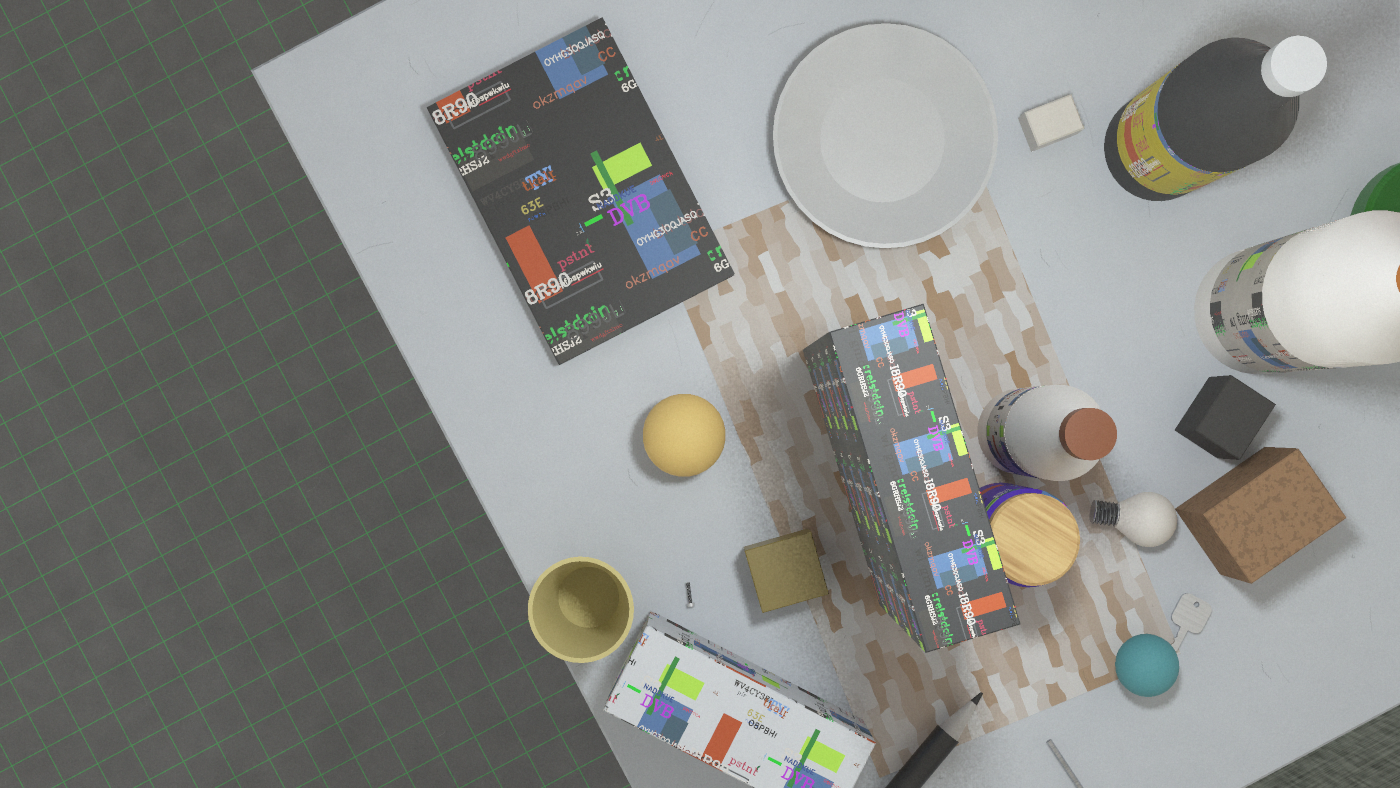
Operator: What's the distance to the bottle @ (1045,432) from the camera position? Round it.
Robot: Approximately 1.1m.
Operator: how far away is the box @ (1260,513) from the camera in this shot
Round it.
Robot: Approximately 1.2m.
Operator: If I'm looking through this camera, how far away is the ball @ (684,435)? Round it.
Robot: Approximately 1.2m.
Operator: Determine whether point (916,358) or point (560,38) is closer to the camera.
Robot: Point (916,358).
